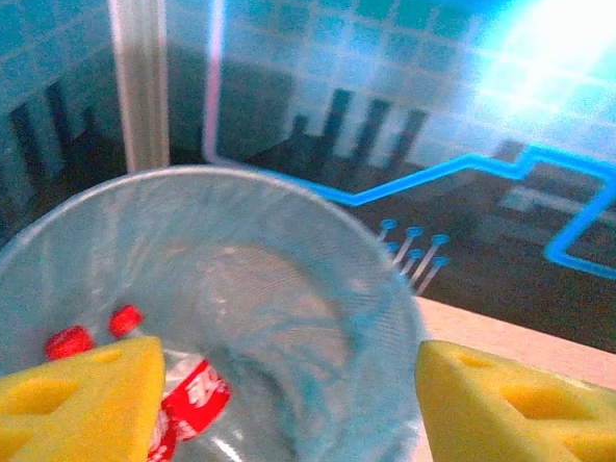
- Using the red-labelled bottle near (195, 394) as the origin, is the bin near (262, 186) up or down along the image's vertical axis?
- Up
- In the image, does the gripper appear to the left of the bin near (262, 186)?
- Nope
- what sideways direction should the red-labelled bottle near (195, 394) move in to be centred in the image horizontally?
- Right
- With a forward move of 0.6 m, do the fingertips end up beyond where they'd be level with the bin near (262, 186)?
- Yep
